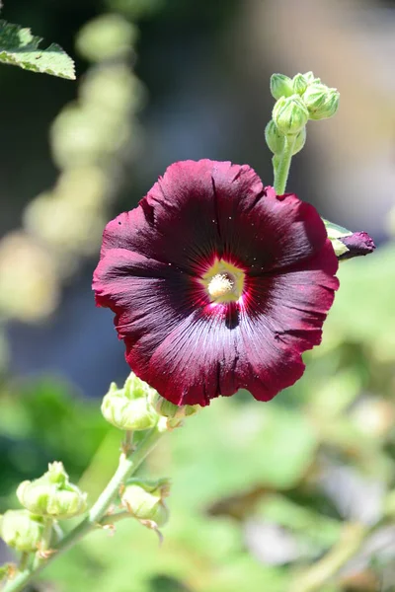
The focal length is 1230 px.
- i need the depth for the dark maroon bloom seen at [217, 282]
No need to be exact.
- 0.48 m.
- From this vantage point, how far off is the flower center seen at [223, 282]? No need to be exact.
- Around 0.48 m.
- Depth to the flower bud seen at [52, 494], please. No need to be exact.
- Approximately 0.49 m.
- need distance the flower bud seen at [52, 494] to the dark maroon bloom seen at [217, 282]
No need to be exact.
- About 0.11 m, straight-line.
